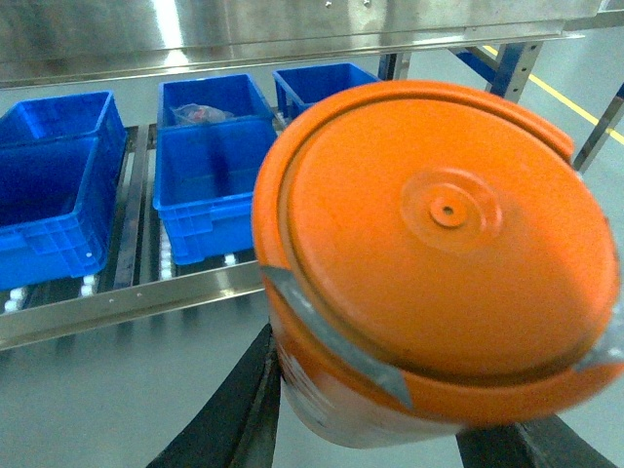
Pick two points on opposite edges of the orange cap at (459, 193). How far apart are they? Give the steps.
Actual span ~ 4.9 cm
Edge pixels: (381, 359), (503, 101)
Apparent span = sqrt((503 - 381)**2 + (359 - 101)**2) = 285 px
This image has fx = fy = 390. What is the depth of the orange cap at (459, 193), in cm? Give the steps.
Depth = focal length * actual span / apparent span = 390 * 4.9 / 285 = 6.7 cm
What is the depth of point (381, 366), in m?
0.066
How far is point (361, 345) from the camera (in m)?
0.067
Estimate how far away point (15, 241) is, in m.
0.766
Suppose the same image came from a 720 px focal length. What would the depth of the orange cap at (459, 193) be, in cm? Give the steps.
Depth = focal length * actual span / apparent span = 720 * 4.9 / 285 = 12.4 cm
